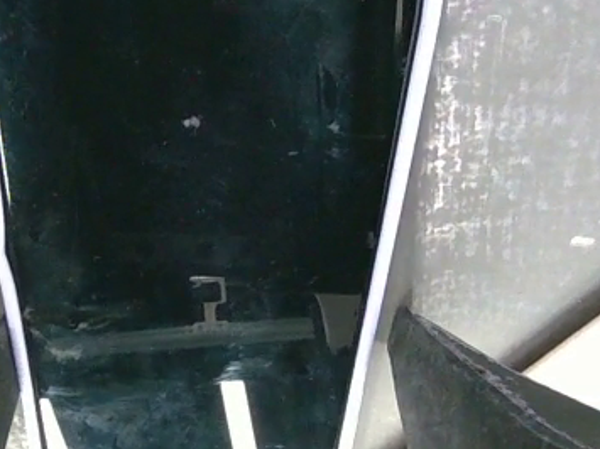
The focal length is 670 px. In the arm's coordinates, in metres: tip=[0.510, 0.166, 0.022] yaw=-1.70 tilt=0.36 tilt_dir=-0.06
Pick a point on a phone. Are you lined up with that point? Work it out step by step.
Phone: at (198, 211)
Going straight down, the gripper lands at: (208, 324)
Error right in the image ≈ -0.001 m
Error up in the image ≈ 0.033 m
Image right, in the arm's axes = (cos(yaw), sin(yaw)) = (cos(-1.70), sin(-1.70)) = (-0.129, -0.992)
Image up, in the arm's axes = (-sin(yaw), cos(yaw)) = (0.992, -0.129)
Move = error right · image right + error up · image up = -0.001 · (-0.129, -0.992) + 0.033 · (0.992, -0.129) = (0.033, -0.003) m
Target = tip + move = (0.510, 0.166) + (0.033, -0.003) = (0.543, 0.163) m
Distance to move = √(0.033² + (-0.003)²) = 0.033 m
Lined up (within 0.02 m)? 0.033 ≥ 0.02, so no
